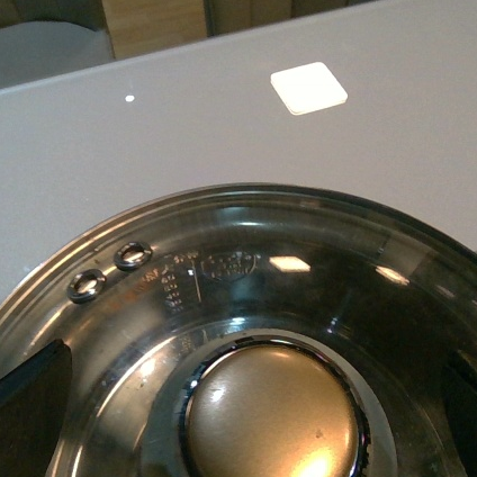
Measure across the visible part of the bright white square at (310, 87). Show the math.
Actual span ≈ 6.9 cm
Edges: (279, 95), (337, 81)
Apparent span = √((337 − 279)² + (95 − 81)²) = 60 px
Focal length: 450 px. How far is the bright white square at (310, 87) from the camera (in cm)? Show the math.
Depth = focal length × actual span / apparent span = 450 × 6.9 / 60 = 51.8 cm
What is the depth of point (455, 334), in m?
0.185
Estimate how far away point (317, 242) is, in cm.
20.7
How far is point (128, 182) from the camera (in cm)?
42.8
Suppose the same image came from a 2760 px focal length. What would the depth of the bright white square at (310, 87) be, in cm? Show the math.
Depth = focal length × actual span / apparent span = 2760 × 6.9 / 60 = 317.4 cm
